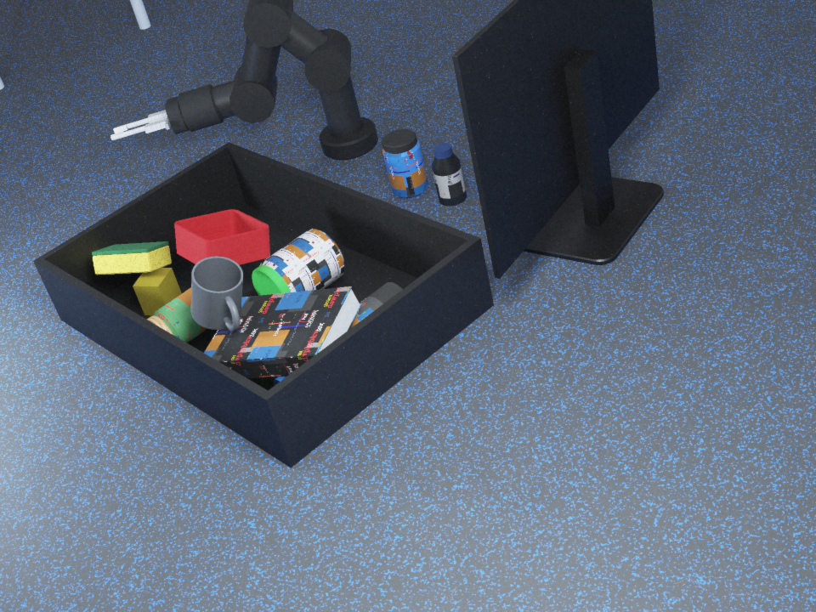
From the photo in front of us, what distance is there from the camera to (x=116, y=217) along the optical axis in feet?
6.426

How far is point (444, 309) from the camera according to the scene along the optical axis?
1.686 metres

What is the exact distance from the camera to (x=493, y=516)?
143.3 cm

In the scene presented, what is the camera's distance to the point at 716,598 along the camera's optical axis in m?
1.276

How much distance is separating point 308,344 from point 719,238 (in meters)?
0.637

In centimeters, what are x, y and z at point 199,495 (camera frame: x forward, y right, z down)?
(156.4, -27.2, 24.6)

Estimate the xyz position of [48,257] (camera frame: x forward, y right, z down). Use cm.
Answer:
(189.5, -56.6, -7.6)

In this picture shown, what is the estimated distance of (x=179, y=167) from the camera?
230.6cm

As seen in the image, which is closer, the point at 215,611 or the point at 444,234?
the point at 215,611

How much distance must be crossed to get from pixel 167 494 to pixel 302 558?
9.42 inches

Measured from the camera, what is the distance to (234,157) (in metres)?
2.072

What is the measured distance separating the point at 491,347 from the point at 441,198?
1.310 feet

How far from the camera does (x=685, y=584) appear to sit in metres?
1.299

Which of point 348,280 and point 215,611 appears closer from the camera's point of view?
point 215,611

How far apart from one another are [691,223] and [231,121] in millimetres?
1017

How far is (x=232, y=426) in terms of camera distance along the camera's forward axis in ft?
5.396

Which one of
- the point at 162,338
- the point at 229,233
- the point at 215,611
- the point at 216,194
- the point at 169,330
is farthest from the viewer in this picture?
the point at 216,194
